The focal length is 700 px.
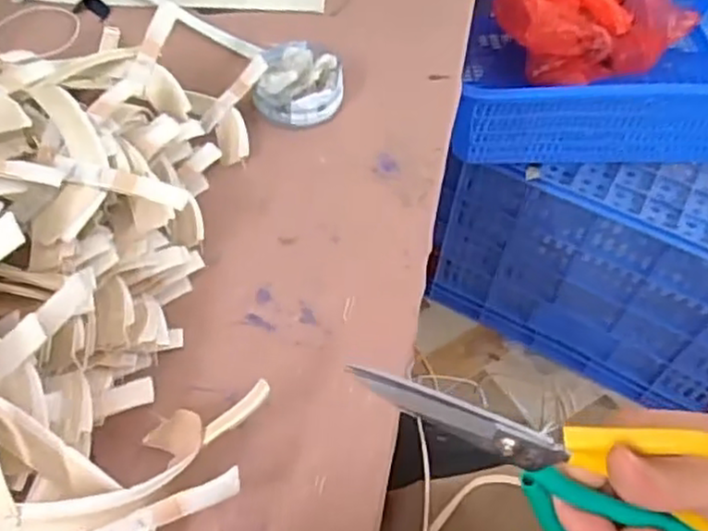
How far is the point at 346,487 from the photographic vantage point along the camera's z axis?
38.8 cm

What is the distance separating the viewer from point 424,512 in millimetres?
437

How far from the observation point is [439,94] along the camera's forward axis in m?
0.565

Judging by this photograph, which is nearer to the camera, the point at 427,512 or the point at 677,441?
the point at 677,441

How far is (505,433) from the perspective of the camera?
0.999 ft

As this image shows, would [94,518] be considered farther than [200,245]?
No

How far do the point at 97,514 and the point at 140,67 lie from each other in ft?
0.982

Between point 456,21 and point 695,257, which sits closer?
point 456,21

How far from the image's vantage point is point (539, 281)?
1.123m

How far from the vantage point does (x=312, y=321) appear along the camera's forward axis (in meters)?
0.436

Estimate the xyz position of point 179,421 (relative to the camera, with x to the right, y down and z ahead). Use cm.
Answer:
(-9.4, 8.4, 37.4)

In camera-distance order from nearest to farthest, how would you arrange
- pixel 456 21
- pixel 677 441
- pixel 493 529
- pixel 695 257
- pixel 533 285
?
pixel 677 441 → pixel 493 529 → pixel 456 21 → pixel 695 257 → pixel 533 285

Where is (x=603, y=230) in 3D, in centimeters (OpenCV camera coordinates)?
(34.0, -4.8, 97.9)

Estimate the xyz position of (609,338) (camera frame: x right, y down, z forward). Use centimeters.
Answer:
(39.7, 11.3, 111.9)

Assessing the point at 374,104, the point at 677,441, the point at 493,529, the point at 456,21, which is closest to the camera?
the point at 677,441

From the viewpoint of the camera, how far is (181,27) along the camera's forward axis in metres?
0.582

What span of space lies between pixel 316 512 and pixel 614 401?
924 millimetres

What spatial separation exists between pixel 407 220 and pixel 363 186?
0.136 feet

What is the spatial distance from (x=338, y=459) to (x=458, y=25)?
40.8 cm

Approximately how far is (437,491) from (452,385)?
2.459 ft

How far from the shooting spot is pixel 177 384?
0.404 metres

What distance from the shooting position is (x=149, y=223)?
1.317ft

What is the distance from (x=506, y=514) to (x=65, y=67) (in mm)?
394
